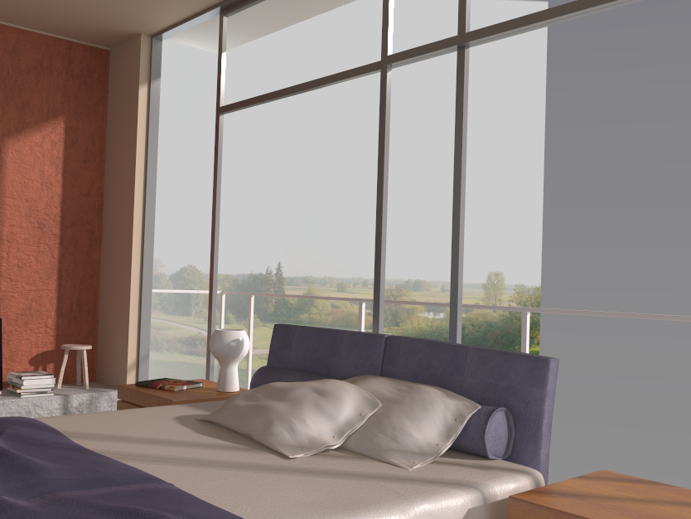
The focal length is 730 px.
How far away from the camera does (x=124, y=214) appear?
6006 mm

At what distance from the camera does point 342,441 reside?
2.70 m

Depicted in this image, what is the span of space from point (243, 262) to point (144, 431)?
20005mm

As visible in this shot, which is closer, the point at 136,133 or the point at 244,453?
the point at 244,453

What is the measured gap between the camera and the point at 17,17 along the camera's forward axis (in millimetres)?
5651

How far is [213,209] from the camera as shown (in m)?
5.27

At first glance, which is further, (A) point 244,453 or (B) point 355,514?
(A) point 244,453

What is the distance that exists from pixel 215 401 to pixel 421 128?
2032 centimetres

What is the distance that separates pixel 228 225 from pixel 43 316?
55.5 feet

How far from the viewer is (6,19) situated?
570 centimetres

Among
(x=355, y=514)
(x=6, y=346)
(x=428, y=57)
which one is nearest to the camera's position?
(x=355, y=514)

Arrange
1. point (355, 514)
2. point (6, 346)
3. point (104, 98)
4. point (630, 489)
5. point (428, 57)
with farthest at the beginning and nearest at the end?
point (104, 98), point (6, 346), point (428, 57), point (630, 489), point (355, 514)

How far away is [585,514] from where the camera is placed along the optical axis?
81.0 inches

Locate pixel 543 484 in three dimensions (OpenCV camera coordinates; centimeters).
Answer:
(68, 77, 253)

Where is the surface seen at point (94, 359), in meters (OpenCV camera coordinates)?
(-2.16, 0.86, 6.26)

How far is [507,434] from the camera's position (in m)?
2.69

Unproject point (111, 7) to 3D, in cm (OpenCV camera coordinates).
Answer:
(-172, -186, 537)

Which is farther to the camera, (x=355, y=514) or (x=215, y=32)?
(x=215, y=32)

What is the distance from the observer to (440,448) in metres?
2.59

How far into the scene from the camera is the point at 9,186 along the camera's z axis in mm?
5785

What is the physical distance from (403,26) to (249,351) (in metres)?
19.2

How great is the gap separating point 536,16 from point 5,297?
453 cm

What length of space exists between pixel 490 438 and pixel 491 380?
0.93 feet
